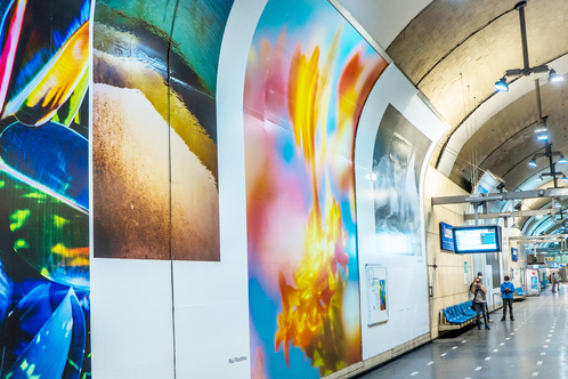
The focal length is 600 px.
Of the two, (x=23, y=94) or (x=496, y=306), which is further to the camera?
(x=496, y=306)

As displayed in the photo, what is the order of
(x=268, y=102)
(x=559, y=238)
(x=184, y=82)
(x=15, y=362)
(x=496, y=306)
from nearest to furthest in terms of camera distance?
1. (x=15, y=362)
2. (x=184, y=82)
3. (x=268, y=102)
4. (x=496, y=306)
5. (x=559, y=238)

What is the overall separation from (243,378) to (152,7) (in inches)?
164

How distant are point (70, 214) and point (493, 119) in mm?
17268

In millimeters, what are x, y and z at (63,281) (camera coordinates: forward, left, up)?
(4632, 1745, -725)

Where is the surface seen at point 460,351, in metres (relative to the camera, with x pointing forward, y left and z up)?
(13.42, -3.94, -3.62)

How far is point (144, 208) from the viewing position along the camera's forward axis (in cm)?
560

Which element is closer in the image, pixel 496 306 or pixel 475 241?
pixel 475 241

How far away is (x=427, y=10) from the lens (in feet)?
37.7

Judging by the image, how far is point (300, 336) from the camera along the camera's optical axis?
8.31m

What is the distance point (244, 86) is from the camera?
7.47m

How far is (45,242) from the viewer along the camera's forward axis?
4505 millimetres

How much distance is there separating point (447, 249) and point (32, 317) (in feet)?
49.7

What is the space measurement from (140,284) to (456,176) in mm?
17591

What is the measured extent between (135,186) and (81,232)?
0.81m

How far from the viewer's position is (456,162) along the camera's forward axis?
2067cm

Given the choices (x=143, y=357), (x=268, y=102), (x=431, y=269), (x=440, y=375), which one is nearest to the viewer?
(x=143, y=357)

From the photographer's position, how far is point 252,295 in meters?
7.26

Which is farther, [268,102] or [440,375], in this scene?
[440,375]

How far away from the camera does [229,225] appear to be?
6.94 meters

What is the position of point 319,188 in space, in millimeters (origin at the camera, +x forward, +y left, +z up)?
(9397, -555, 4)

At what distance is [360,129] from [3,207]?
7.95m

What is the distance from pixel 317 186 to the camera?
367 inches
